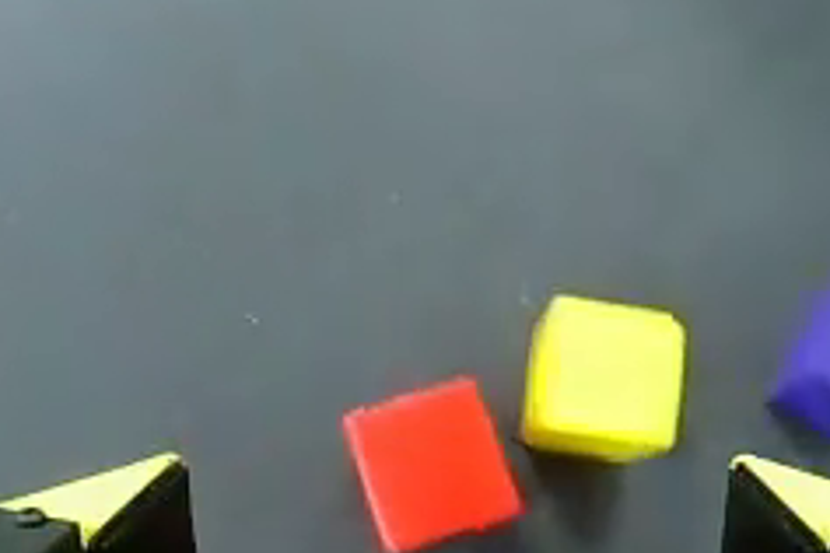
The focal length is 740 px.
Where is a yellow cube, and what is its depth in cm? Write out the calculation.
Location: (607, 372)
Edge pixels: (531, 370), (680, 391)
Span in pixels = √((680 − 531)² + (391 − 370)²) = 150 px
True span ≈ 3.4 cm
Distance from the camera = focal length × true span ÷ span in pixels = 740 × 3.4 ÷ 150 = 16.8 cm
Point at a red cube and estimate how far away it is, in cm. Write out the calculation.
Location: (429, 446)
Edge pixels: (364, 487), (498, 445)
Span in pixels = √((498 − 364)² + (487 − 445)²) = 140 px
True span ≈ 2.9 cm
Distance from the camera = focal length × true span ÷ span in pixels = 740 × 2.9 ÷ 140 = 15.3 cm
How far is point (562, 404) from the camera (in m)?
0.156
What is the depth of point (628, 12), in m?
0.249
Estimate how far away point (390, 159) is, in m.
0.214
